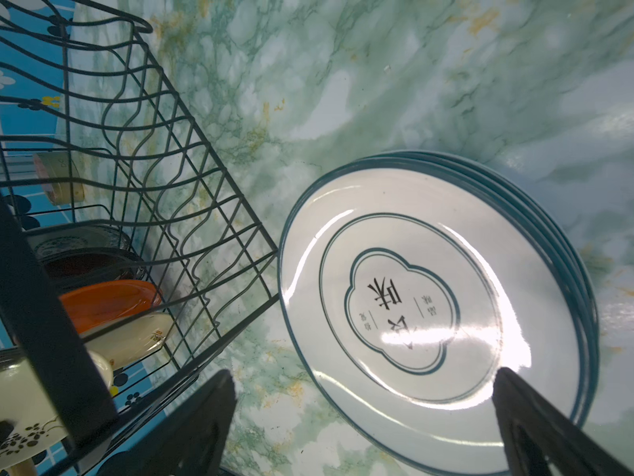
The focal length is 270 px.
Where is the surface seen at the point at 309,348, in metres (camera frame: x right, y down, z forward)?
(-0.004, 0.078, 0.207)

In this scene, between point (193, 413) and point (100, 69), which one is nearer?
point (193, 413)

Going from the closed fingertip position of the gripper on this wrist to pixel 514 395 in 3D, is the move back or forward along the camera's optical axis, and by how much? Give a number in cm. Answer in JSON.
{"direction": "back", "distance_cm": 2.5}

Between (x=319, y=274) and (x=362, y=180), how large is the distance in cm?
7.9

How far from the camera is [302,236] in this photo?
179mm

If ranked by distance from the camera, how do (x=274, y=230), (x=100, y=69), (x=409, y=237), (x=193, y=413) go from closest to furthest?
(x=193, y=413), (x=409, y=237), (x=274, y=230), (x=100, y=69)

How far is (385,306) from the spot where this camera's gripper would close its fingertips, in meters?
0.07

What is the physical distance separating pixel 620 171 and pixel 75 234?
0.59 metres

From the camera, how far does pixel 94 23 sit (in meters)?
0.37

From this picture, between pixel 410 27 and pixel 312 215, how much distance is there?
0.11m

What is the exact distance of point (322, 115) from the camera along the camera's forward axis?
0.19 metres

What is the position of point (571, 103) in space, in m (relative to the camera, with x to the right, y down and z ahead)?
(0.112, -0.056, 0.098)

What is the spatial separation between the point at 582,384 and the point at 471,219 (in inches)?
3.03

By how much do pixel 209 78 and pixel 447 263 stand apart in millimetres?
258

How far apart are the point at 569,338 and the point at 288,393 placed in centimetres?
30.3

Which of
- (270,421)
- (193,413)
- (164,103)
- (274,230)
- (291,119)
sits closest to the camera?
(193,413)

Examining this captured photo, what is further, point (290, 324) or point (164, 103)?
point (164, 103)

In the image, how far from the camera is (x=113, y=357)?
46.6 centimetres

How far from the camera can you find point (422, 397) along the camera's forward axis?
160mm

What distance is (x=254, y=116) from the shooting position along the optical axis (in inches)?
9.17

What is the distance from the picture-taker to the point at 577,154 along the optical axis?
0.10m

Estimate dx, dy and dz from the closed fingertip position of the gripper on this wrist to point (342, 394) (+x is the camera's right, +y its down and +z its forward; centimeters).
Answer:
(0.4, 6.0, 10.4)

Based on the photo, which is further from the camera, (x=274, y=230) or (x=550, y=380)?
(x=274, y=230)

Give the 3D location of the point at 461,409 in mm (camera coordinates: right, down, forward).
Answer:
(83, 93, 143)

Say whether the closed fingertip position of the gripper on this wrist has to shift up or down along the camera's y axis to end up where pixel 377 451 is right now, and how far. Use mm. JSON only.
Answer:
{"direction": "down", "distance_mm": 144}

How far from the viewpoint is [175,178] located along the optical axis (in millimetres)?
357

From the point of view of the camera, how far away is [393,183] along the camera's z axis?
125mm
